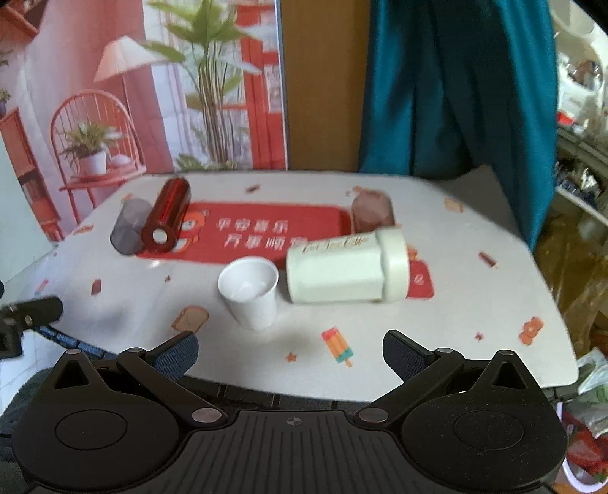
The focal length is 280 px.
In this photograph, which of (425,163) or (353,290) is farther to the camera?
(425,163)

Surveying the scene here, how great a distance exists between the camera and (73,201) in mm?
889

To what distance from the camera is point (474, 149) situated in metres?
0.472

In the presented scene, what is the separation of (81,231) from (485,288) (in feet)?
2.617

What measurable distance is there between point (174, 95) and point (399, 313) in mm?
828

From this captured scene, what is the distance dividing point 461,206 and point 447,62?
0.961 feet

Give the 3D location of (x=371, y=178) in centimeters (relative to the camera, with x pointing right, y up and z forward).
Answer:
(17.1, 19.2, 59.6)

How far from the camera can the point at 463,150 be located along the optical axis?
1.648 ft

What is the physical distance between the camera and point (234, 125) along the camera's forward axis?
30.11 inches

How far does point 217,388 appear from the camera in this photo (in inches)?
10.78

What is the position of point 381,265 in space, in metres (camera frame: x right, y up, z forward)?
(0.093, -0.001, 0.293)

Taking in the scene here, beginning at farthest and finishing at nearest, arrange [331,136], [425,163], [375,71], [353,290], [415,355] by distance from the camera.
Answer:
[331,136], [425,163], [375,71], [353,290], [415,355]

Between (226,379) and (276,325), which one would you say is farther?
(276,325)

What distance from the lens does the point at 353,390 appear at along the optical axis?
265 millimetres

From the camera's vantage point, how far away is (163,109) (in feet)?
2.334

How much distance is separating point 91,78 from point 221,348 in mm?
938

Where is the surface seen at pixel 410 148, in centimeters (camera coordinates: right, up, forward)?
(25.6, 25.7, 55.5)

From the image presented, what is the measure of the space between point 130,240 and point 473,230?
0.606 m

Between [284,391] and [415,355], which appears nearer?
[415,355]

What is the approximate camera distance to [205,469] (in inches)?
1.53

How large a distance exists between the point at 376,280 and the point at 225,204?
35.9cm

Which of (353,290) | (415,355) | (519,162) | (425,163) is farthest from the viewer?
(425,163)

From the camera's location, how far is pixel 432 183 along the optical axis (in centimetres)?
57.7
